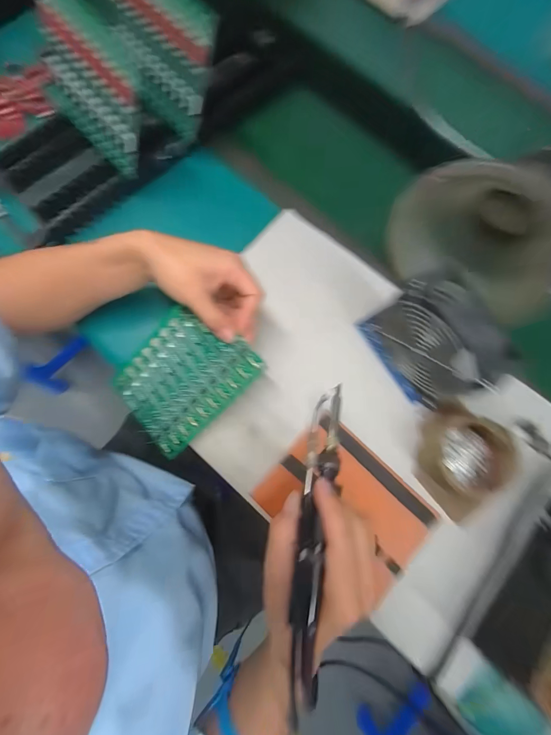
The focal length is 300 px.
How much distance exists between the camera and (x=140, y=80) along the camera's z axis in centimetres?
39.5

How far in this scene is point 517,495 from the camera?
13.62 inches

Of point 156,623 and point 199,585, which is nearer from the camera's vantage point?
point 156,623

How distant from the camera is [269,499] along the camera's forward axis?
1.112ft

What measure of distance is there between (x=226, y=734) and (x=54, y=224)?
554 mm

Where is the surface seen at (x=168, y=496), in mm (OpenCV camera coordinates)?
(-142, 172, 405)

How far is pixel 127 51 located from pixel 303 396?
48.4cm

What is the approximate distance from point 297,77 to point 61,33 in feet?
0.975

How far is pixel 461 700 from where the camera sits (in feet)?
1.007

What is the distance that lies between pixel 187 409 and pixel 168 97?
39.6cm

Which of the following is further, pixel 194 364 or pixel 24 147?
pixel 24 147

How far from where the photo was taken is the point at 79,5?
1.103ft

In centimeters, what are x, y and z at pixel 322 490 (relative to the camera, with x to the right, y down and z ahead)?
(3.6, 9.5, 23.3)

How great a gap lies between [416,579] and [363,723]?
0.945 metres

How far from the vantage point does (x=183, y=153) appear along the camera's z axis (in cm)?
42.0

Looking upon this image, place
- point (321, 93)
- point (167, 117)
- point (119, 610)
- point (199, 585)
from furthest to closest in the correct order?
point (321, 93), point (167, 117), point (199, 585), point (119, 610)

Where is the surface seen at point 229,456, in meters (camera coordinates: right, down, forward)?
(-0.054, 0.103, 0.354)

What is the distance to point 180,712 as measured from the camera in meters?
0.242

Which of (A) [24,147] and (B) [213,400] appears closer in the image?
(B) [213,400]

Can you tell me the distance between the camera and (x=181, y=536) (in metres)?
0.354

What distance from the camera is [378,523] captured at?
34.4cm

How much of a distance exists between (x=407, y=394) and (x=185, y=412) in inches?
10.45

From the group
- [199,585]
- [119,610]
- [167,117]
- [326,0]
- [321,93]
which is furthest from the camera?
[326,0]
